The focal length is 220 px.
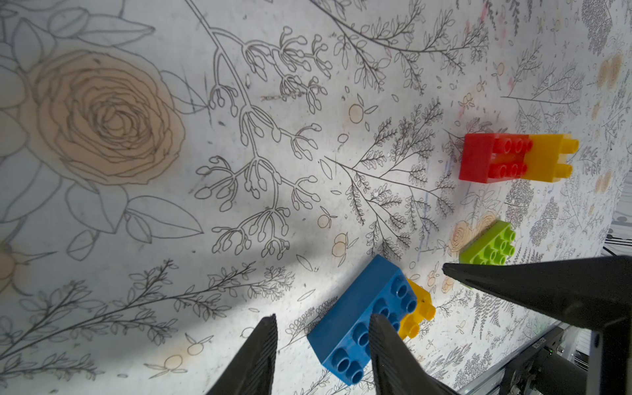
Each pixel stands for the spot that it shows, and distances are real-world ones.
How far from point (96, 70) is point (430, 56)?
0.498 feet

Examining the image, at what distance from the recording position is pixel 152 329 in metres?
0.090

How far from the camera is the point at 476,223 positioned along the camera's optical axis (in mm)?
194

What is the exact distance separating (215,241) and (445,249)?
0.558ft

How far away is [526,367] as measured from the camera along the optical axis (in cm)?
33.1

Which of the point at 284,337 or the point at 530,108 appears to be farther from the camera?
the point at 530,108

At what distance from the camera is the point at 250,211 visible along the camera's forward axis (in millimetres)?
99

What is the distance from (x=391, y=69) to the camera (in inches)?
4.67

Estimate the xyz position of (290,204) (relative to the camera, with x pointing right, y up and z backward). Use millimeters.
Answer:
(-14, -3, -107)

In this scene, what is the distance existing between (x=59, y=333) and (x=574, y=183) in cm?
48.2

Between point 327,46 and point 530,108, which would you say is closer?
point 327,46

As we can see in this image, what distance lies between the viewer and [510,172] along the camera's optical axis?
0.154 metres

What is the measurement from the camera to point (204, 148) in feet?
0.280

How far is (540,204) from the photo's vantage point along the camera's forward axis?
253mm

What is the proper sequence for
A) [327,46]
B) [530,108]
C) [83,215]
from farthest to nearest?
1. [530,108]
2. [327,46]
3. [83,215]

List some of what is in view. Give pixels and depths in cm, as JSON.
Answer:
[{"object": "red rectangular plastic brick", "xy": [486, 157], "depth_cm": 15.0}, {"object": "lime-green studded brick", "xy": [488, 247], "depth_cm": 19.4}]

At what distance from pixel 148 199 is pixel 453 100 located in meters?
0.175

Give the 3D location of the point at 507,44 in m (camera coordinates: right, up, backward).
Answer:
(0.136, 0.105, -0.162)
